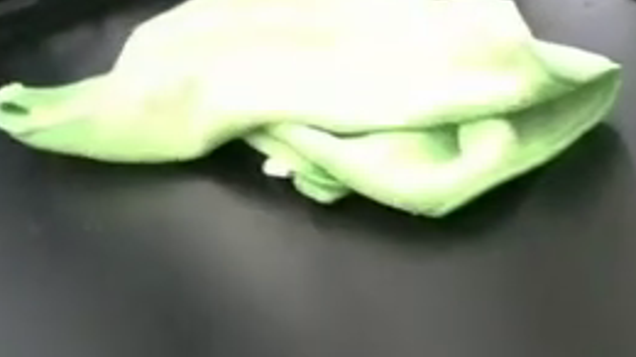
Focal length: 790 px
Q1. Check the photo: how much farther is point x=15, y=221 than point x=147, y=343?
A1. 0.092 m.

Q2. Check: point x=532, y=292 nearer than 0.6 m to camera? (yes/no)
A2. Yes.

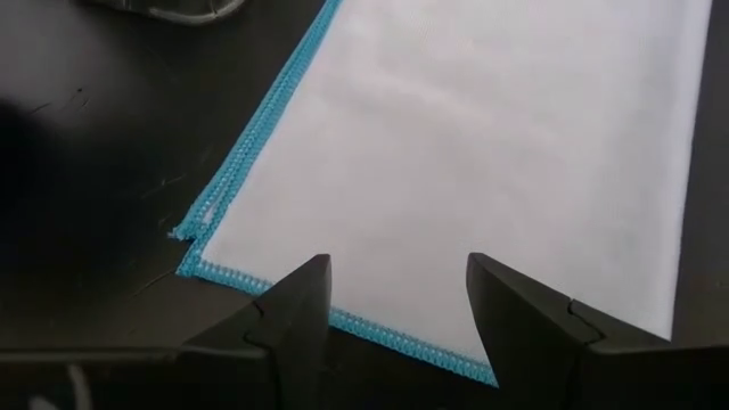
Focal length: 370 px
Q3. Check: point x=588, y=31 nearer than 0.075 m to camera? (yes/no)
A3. No.

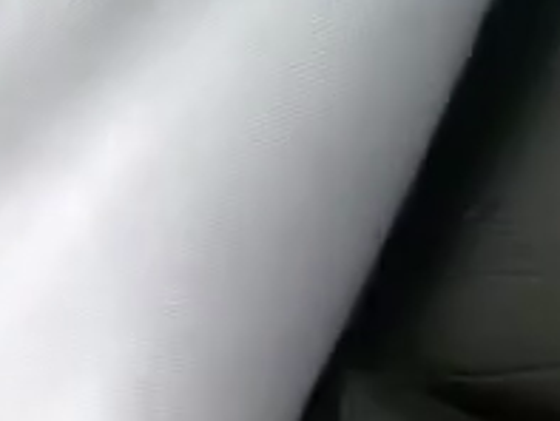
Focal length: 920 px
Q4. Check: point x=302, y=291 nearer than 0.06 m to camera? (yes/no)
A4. No.

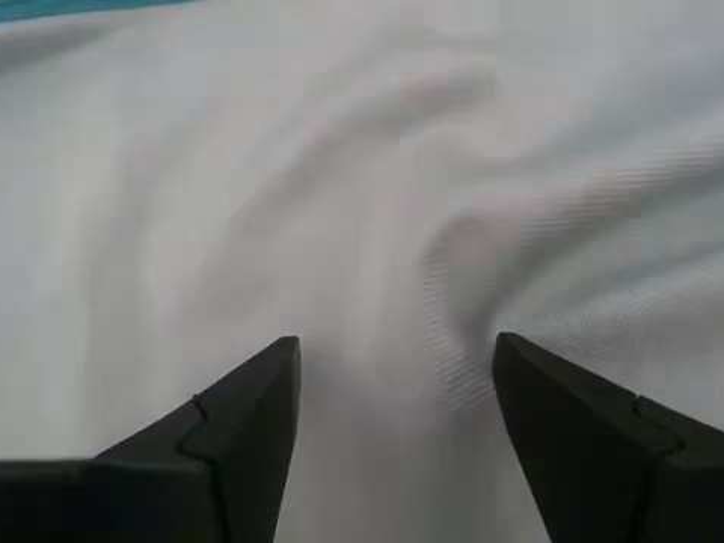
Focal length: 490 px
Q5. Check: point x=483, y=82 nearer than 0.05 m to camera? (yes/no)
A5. No.

